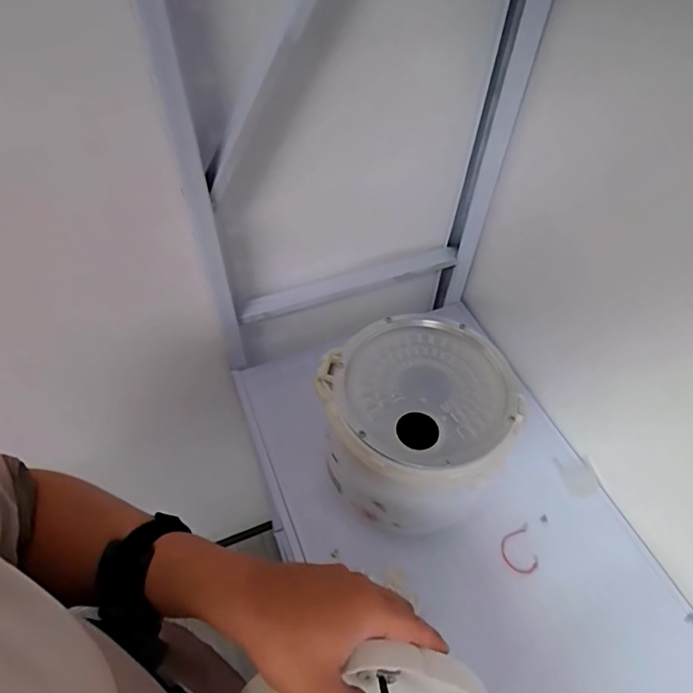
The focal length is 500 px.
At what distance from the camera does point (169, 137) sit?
1.598ft

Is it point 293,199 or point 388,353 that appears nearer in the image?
point 388,353

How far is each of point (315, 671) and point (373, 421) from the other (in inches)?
8.95

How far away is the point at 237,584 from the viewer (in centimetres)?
33.2

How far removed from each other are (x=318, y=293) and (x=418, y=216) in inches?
7.47

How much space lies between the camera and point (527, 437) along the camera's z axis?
0.673 metres

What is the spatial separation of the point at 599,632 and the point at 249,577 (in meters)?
0.441

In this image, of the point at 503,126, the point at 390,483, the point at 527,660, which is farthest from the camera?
the point at 503,126

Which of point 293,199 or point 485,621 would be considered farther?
point 293,199

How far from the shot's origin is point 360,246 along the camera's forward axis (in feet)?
2.470

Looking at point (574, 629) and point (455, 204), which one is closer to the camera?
point (574, 629)

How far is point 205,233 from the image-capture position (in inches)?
24.38

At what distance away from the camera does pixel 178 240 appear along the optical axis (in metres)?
0.605

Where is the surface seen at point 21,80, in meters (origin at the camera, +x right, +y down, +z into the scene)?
(-0.190, -0.156, 0.289)

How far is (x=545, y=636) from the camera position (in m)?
0.549

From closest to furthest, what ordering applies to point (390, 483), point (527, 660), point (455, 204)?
point (390, 483), point (527, 660), point (455, 204)

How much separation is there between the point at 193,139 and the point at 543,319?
1.795 feet

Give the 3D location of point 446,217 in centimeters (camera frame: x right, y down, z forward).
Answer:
(15.3, -19.7, 75.7)

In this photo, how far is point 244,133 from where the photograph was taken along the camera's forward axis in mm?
498

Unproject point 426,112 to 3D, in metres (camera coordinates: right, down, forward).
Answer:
(0.099, -0.290, 0.614)

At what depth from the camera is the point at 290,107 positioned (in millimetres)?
513

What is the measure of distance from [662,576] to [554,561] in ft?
0.467

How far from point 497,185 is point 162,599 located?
62.0 cm
